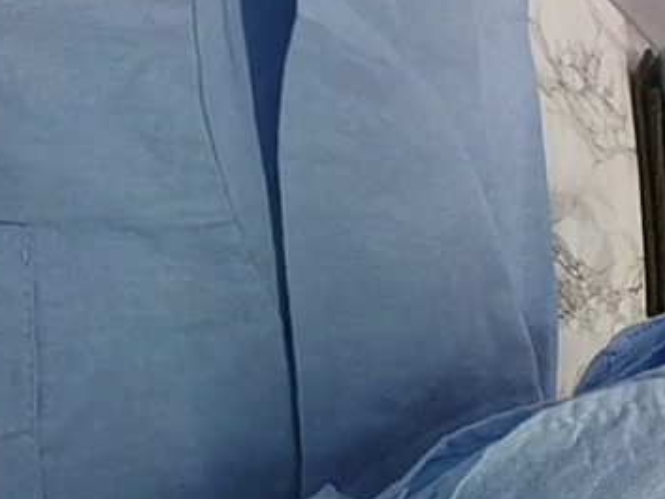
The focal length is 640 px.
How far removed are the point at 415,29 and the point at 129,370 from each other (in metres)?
0.155

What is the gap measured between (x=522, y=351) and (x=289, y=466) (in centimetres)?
12.6

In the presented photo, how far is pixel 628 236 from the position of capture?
0.413 meters

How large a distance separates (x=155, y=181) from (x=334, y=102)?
5.8cm

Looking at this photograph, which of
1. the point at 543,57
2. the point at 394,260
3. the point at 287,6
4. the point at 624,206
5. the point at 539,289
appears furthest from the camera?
the point at 624,206

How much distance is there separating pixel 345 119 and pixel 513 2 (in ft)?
0.559

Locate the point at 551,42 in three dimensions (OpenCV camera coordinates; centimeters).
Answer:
(12.9, -12.3, 34.8)

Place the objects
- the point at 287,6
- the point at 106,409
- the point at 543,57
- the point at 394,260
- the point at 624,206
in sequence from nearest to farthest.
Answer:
the point at 106,409
the point at 287,6
the point at 394,260
the point at 543,57
the point at 624,206

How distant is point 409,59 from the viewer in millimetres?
213

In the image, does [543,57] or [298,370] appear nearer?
[298,370]

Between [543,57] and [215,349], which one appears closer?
[215,349]

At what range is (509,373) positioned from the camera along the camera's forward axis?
243mm

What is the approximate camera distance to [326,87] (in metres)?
0.175

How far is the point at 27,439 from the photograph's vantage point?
0.131 m

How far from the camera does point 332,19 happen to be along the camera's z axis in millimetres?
176

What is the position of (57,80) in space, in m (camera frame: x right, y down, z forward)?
(-0.064, -0.041, 0.137)

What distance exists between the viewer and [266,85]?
0.538ft

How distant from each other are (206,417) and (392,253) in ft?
0.244

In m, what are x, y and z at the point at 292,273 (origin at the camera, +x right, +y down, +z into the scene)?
(-0.010, 0.006, 0.167)

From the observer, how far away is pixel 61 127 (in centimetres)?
13.6

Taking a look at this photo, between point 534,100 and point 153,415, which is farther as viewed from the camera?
point 534,100

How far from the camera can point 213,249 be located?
155 millimetres
